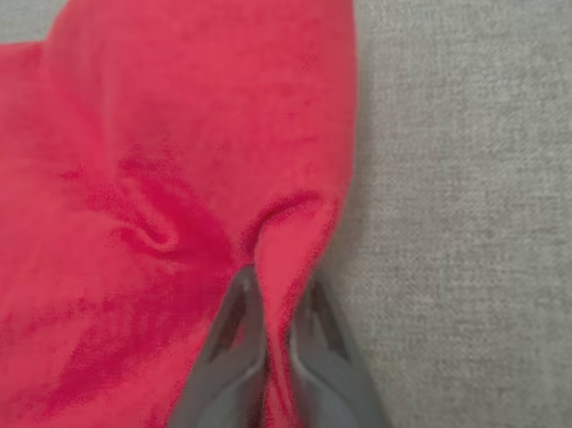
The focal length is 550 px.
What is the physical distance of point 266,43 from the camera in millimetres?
106

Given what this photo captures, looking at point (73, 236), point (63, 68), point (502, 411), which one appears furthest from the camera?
point (63, 68)

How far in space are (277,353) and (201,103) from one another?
1.92 inches

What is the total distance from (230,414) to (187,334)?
0.030m

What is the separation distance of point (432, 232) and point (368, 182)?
0.018 m

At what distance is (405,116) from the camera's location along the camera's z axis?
0.121m

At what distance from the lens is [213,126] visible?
0.336ft

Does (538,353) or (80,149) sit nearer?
(538,353)

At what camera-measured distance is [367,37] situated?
0.459ft

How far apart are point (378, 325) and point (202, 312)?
33 millimetres

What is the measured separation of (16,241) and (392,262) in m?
0.074

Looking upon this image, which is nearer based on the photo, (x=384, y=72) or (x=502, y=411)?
(x=502, y=411)

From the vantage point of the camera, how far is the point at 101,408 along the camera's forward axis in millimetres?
93

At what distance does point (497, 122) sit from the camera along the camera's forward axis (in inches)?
4.48

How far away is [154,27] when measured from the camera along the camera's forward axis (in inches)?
4.23

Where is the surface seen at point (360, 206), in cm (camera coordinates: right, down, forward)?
(1.5, -0.1, 11.2)

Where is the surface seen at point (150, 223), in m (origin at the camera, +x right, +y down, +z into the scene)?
(-0.027, 0.002, 0.108)

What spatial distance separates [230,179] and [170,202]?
14mm

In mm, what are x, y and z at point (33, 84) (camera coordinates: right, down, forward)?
(-64, -33, 141)

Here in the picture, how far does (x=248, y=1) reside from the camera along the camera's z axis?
0.108 metres

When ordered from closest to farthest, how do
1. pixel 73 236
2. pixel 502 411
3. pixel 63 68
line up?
pixel 502 411, pixel 73 236, pixel 63 68

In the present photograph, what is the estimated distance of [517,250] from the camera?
9.7 centimetres

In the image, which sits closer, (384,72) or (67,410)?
(67,410)
